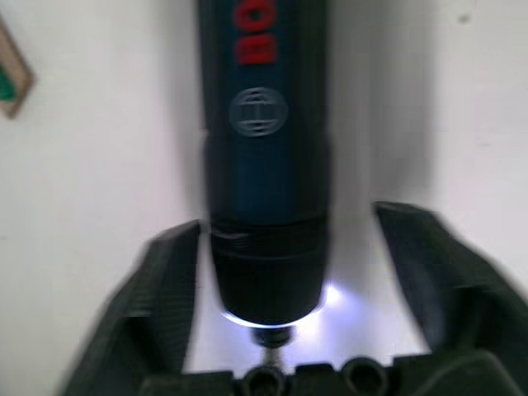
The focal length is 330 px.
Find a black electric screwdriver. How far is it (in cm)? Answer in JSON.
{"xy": [266, 154], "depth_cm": 9.0}
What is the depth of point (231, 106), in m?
0.089
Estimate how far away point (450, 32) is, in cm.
10.0
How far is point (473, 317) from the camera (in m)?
0.066
